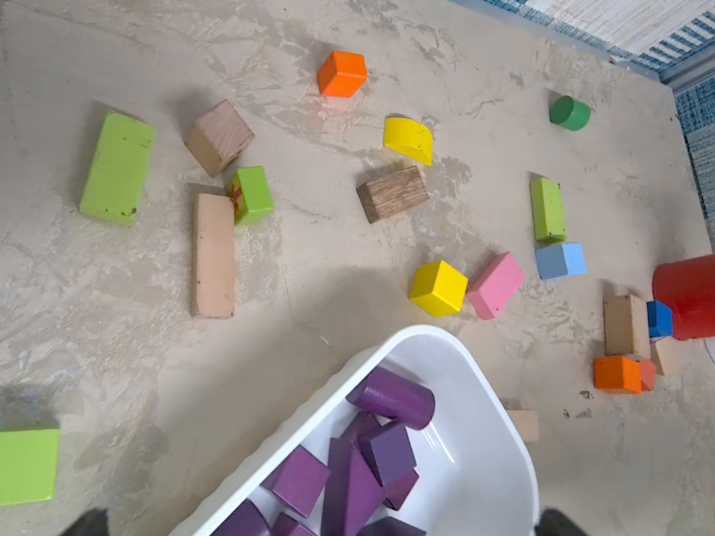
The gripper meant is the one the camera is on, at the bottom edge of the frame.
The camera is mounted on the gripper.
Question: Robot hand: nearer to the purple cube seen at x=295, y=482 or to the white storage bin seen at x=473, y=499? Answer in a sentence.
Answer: Closest is the purple cube.

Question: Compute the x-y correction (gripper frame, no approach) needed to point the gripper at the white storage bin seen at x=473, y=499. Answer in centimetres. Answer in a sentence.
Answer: It's 11.0 cm to the right and 20.0 cm down.

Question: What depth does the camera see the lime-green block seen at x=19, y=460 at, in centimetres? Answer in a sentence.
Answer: Its depth is about 20.3 cm.

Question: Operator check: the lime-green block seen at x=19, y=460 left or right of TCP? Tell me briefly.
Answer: Left, I think.

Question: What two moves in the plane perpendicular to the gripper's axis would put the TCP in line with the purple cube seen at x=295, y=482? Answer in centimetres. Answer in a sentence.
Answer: The in-plane displacement from the gripper axis to the purple cube seen at x=295, y=482 amounts to 1.7 cm to the left and 12.9 cm down.

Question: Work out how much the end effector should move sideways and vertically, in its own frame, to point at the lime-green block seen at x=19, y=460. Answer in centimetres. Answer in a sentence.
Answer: The alignment correction needed for the lime-green block seen at x=19, y=460 in the tool frame is 13.8 cm to the left and 7.4 cm down.

